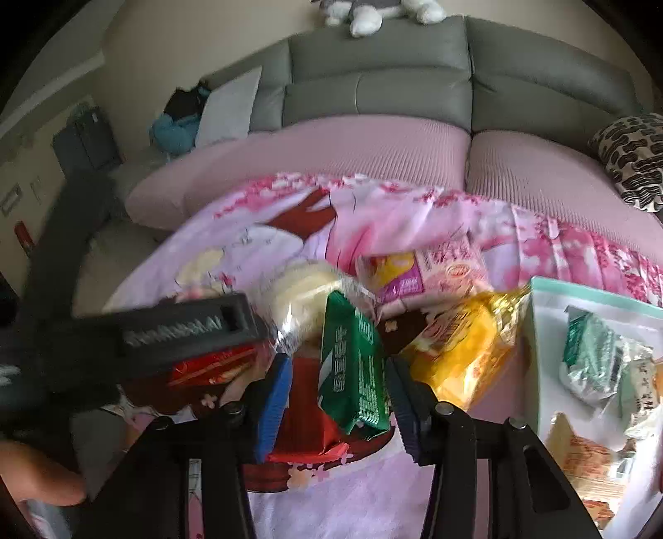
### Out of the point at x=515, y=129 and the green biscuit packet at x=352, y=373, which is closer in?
The green biscuit packet at x=352, y=373.

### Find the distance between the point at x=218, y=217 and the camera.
Approx. 34.0 cm.

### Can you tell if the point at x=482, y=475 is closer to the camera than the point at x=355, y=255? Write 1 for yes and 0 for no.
1

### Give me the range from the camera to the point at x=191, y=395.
Approx. 17.0 cm.

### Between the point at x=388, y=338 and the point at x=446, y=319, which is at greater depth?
The point at x=388, y=338.

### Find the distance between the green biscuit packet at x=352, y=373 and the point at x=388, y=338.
Approx. 6.5 cm.

